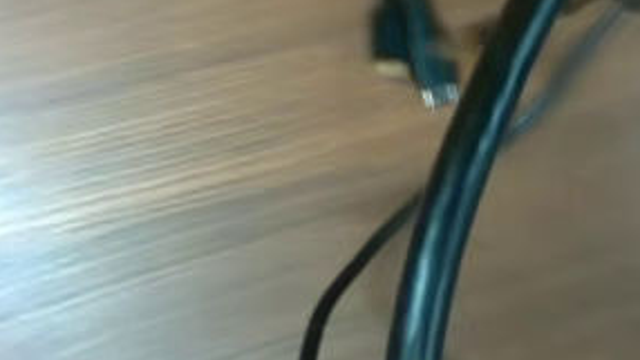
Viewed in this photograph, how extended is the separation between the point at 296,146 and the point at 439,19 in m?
0.07

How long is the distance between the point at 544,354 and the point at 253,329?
0.11 meters

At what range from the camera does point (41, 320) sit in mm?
282

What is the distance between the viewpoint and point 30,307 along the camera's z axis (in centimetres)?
28.2

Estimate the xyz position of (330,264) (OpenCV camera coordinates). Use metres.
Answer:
(0.005, 0.032, 0.279)

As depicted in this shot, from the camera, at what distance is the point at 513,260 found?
10.90 inches

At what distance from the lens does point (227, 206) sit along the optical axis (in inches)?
11.09

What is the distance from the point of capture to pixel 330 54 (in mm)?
283

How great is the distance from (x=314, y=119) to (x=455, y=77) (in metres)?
0.06

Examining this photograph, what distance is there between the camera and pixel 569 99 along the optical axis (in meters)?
0.28

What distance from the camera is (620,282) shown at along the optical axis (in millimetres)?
275

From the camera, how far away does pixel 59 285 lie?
0.28 m

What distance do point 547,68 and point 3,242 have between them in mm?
217

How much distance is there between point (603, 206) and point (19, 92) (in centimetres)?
22.8

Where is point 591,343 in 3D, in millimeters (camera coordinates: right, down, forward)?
(106, 64, 274)

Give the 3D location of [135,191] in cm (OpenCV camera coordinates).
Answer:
(-6.8, 0.4, 28.3)

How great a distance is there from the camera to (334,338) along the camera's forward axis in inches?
10.94

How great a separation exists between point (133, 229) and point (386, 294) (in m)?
0.10
